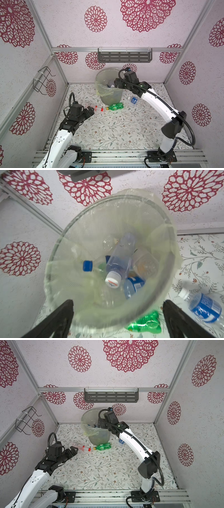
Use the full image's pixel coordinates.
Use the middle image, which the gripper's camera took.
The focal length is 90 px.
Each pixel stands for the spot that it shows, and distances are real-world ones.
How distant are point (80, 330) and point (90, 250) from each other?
22.0cm

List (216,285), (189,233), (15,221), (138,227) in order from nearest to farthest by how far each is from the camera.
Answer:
(138,227), (216,285), (189,233), (15,221)

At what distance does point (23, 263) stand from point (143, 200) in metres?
0.664

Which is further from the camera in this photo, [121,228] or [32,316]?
[32,316]

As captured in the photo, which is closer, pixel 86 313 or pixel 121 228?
pixel 86 313

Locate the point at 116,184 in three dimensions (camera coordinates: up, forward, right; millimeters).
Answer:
(241, 345, 19)

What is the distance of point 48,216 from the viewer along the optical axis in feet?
1.969

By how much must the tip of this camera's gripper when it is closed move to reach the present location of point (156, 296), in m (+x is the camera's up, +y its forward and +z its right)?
(0.001, 0.015, 0.047)

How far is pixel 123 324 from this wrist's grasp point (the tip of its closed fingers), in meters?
0.037

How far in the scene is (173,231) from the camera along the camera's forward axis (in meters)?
0.138

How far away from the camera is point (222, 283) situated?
0.940 feet

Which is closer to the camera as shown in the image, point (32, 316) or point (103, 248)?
point (103, 248)

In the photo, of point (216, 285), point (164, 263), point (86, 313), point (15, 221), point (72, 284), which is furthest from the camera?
point (15, 221)

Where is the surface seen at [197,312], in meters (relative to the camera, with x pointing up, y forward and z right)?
(-0.154, 0.251, 0.244)

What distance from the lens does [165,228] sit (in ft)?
0.467

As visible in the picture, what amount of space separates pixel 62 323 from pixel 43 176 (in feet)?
1.657

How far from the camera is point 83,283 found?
0.249 m

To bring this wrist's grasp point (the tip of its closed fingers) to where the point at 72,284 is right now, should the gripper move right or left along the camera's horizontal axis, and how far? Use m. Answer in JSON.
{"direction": "left", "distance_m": 0.098}

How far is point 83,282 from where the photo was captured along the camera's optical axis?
0.250 meters

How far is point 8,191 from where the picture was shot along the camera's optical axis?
1.508 ft

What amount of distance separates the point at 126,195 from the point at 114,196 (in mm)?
33

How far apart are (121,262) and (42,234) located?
60.2 centimetres

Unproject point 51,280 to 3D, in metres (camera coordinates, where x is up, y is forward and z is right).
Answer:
(-0.048, 0.198, -0.120)

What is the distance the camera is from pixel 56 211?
1.786 ft

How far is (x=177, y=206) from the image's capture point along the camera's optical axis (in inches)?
14.05

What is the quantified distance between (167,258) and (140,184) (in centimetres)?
31.0

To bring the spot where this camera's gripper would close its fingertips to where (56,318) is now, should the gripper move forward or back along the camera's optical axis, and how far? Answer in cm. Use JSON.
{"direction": "back", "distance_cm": 2.1}
